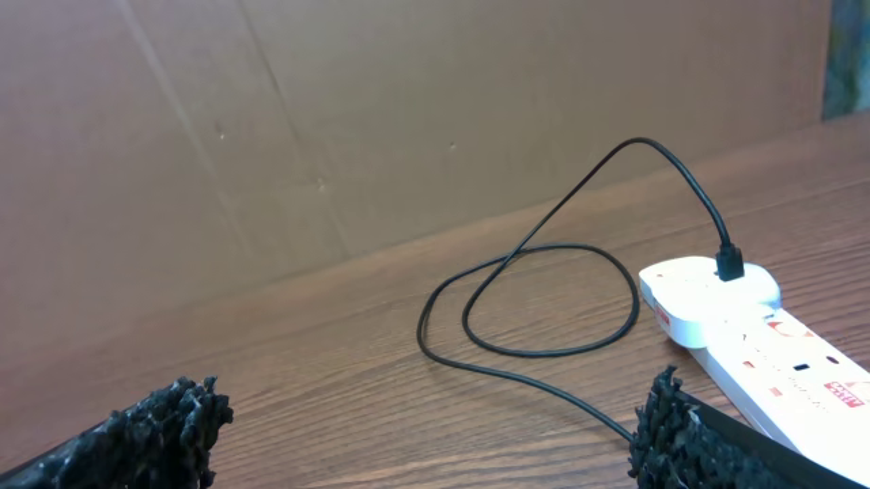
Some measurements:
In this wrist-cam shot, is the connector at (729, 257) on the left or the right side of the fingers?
Right
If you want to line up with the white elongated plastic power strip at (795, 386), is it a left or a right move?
Right
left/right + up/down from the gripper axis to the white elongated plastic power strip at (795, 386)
Right: 20.0 cm; down: 10.0 cm
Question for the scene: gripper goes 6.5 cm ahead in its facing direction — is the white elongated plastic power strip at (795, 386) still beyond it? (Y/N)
Y
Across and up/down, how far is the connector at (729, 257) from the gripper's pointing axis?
Right: 18.6 cm; down: 5.1 cm
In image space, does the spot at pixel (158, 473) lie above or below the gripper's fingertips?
Below
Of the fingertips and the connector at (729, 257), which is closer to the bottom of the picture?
The fingertips
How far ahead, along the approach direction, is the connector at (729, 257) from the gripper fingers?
About 17.6 cm
